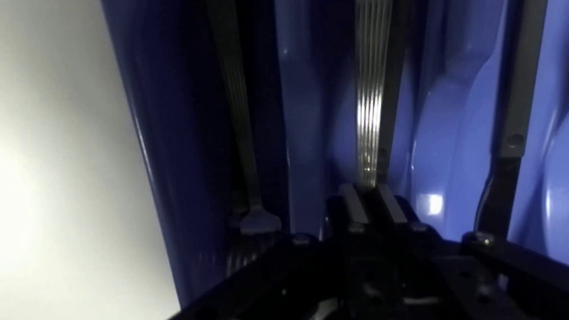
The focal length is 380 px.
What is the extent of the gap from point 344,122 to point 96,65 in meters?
0.137

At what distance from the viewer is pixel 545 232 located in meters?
0.210

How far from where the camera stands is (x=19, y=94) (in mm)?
224

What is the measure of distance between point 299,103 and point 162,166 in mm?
74

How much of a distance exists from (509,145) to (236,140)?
0.468 ft

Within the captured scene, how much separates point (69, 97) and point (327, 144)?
149 millimetres

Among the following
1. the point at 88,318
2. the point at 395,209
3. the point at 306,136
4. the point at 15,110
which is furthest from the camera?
the point at 88,318

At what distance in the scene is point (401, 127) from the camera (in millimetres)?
203

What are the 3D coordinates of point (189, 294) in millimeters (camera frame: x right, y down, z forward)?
(-56, 80, 227)

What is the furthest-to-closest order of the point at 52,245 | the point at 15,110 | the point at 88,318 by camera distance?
1. the point at 88,318
2. the point at 52,245
3. the point at 15,110

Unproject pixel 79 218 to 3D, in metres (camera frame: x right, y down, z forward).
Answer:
(-0.140, 0.040, 0.264)

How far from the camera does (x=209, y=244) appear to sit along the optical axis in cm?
23.8

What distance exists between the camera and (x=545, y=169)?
8.09 inches

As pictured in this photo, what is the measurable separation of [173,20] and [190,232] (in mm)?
112

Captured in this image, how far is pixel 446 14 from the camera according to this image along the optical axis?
0.162 meters

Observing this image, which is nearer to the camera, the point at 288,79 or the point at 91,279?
the point at 288,79

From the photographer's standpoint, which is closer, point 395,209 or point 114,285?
point 395,209

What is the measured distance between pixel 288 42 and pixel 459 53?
67 mm

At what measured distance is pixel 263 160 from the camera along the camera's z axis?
0.723 feet

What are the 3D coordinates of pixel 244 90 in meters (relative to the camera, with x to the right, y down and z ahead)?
(-0.020, -0.035, 0.194)

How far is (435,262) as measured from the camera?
0.100m

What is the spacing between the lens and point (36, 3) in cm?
19.9

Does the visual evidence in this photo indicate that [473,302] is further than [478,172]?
No
